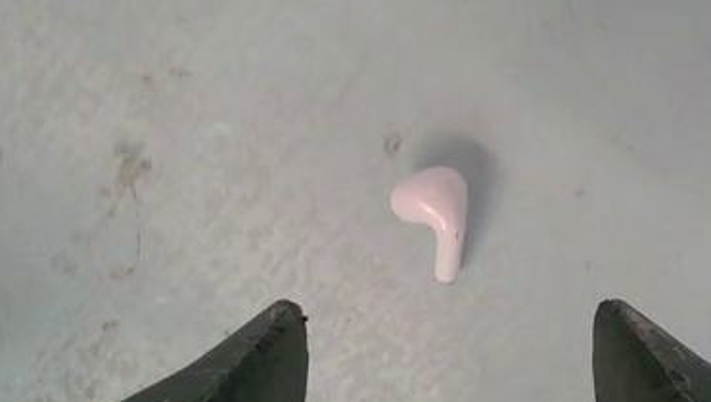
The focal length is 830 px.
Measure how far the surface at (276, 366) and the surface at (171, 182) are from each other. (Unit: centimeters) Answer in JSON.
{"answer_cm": 10.8}
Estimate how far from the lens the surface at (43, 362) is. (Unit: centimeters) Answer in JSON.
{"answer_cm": 26.0}
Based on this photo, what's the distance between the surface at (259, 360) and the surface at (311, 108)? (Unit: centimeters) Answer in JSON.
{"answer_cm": 10.0}
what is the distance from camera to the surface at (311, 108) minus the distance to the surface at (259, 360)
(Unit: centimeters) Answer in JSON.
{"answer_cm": 8.9}
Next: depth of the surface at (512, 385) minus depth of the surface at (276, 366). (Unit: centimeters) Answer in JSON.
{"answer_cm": 9.3}
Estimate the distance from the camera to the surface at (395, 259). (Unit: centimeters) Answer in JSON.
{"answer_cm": 21.4}
